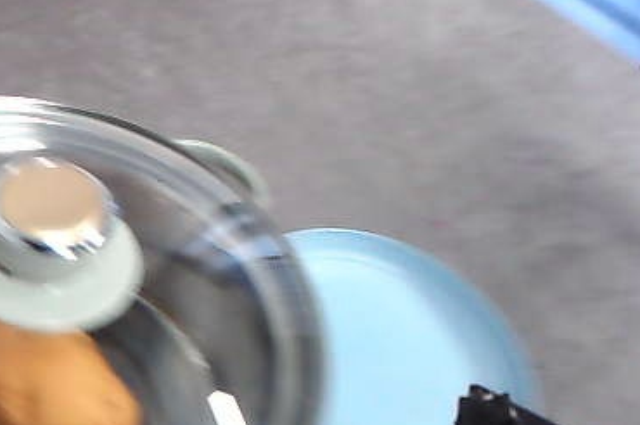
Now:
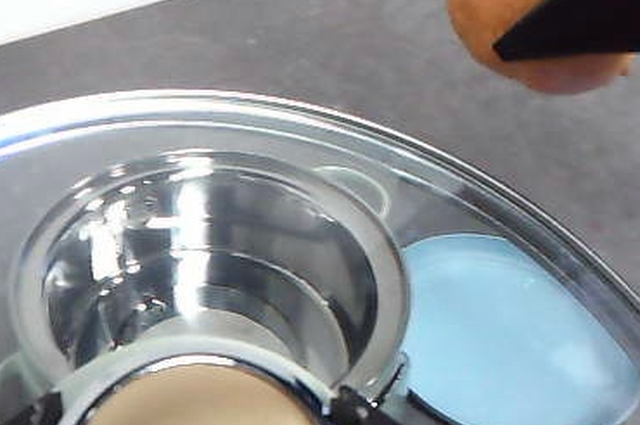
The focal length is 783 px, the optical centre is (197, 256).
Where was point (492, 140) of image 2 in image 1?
[319, 122]
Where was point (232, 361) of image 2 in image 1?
moved
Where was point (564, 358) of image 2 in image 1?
[430, 384]
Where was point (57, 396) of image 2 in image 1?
moved
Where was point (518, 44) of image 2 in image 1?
moved
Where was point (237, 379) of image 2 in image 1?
moved
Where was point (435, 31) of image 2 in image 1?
out of view
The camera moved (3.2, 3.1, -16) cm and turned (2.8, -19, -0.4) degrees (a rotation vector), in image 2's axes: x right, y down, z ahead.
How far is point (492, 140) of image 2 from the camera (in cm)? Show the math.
Match in image 1: (319, 122)
Lens distortion: small
With the camera's turn undone = (319, 122) rotated by (-2.8, 19, 0.4) degrees = (610, 150)
Shift in x = 610 − 492 = 118 px
Pixels from centre = 610 − 197 = 413 px
Depth = (focal length × move right − pixels from centre × move ahead) / shift = (783 × 3.2 − 413 × (-16)) / 118 = (2505.6 − (-6608)) / 118 = 9113.6 / 118 = 77.2 cm
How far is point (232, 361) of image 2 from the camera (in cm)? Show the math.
Match in image 1: it moved, so can't triangulate
Depth by eye ≈ 11.4 cm
